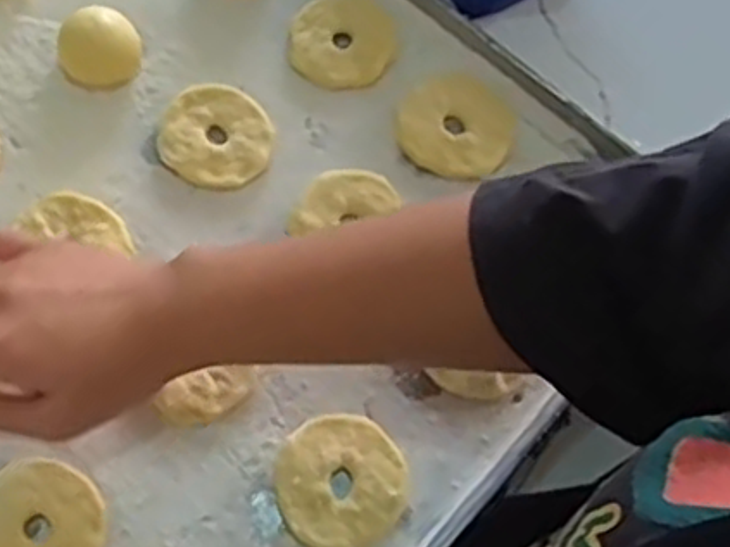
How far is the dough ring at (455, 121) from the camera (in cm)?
56.2
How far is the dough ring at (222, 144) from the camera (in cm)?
55.5
